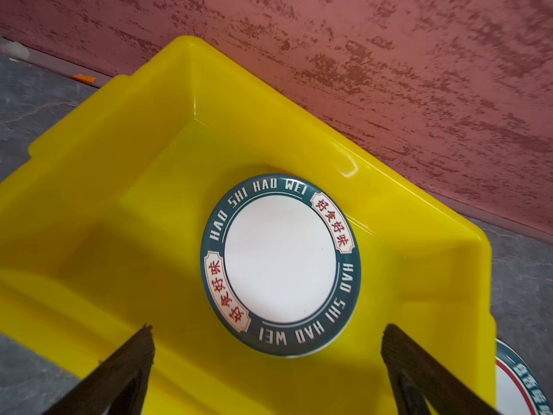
- sideways and vertical correction to aim the gripper at the yellow plastic bin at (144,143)? Reply in plain English.
- The offset is 122 millimeters to the left and 35 millimeters up.
- How far is the yellow plastic bin in front of your fingers, counting only the gripper's forward direction? Reply in plain English.
- Looks like 177 millimeters.
